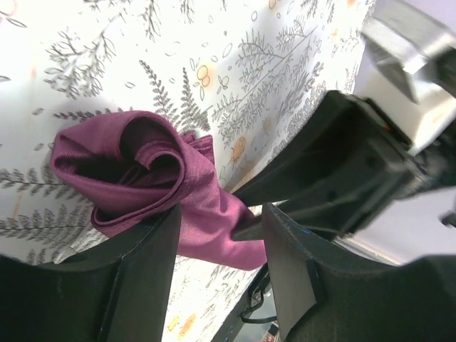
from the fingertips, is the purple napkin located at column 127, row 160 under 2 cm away no
